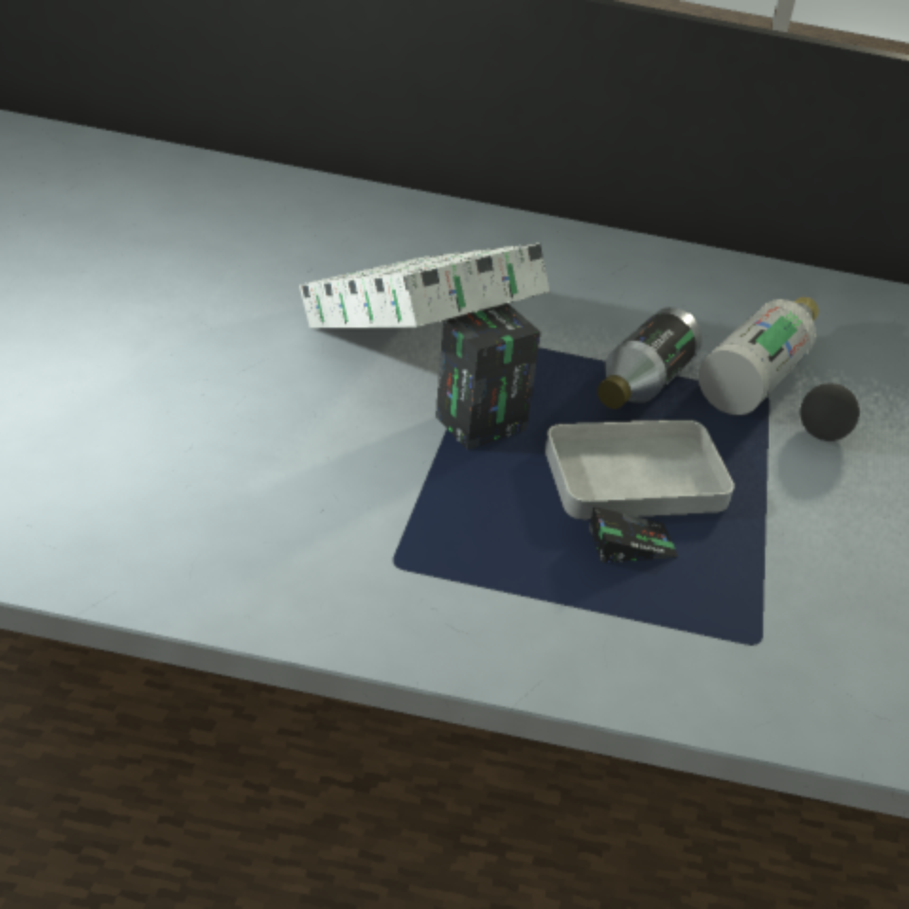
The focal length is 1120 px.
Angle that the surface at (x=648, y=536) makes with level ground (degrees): 20°
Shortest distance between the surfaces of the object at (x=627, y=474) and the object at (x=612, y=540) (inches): 0.4 in
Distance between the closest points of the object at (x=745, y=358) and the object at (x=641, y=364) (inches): 0.7 in
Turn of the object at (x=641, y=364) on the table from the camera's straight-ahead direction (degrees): 32°
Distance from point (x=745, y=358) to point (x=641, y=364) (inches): 4.0 in
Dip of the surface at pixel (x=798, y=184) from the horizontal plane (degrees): 90°
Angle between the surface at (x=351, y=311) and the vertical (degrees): 0°
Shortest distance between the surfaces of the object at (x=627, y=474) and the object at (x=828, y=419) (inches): 4.1 in
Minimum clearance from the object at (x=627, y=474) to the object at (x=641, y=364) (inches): 0.8 in
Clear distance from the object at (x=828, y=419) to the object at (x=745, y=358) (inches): 1.2 in
